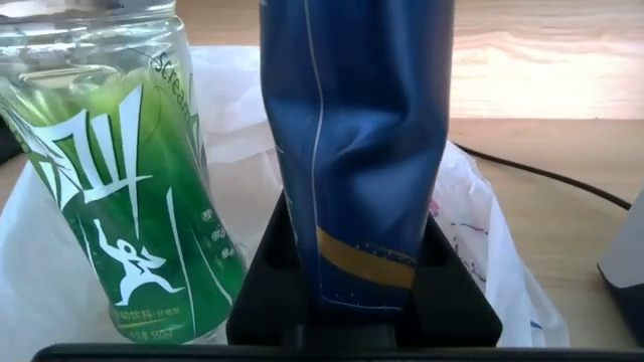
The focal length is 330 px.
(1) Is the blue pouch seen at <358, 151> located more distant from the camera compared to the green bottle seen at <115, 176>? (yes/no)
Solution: No
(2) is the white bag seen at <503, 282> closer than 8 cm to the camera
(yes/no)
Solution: No
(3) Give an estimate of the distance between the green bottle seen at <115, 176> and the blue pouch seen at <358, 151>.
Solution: 109 mm
